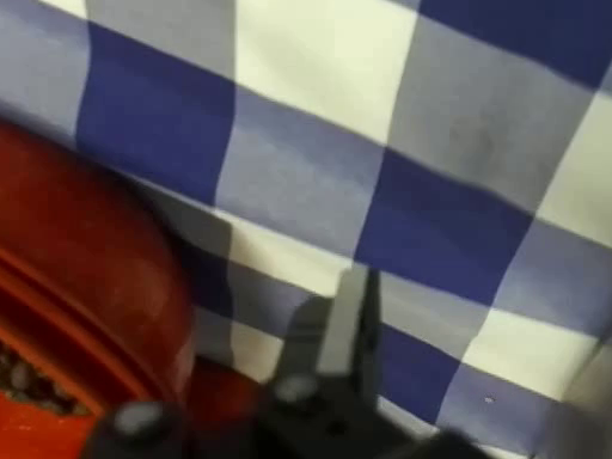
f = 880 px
Out of point column 362, row 77 and point column 250, row 252, which is closer in?
Point column 362, row 77, I think.
Give me the depth of point column 251, row 114. I need it in inches.
Approximately 9.0 in.
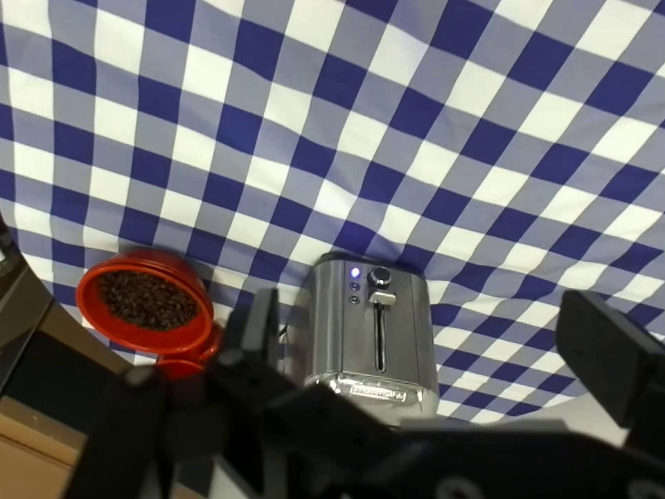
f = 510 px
Out of the round knob near column 379, row 277 and point column 46, row 454, which is closer in?
The round knob near column 379, row 277, I think.
Give me the depth of point column 470, row 51. I need it in inches.
Approximately 17.6 in.
